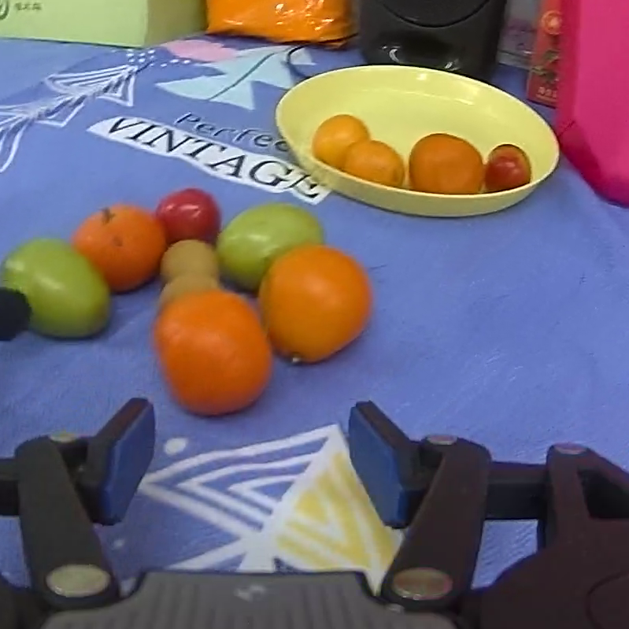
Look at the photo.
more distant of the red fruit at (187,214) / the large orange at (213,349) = red fruit
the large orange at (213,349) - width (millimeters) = 34
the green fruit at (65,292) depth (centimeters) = 21.0
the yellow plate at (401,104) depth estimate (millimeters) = 411
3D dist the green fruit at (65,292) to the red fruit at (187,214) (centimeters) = 7.4
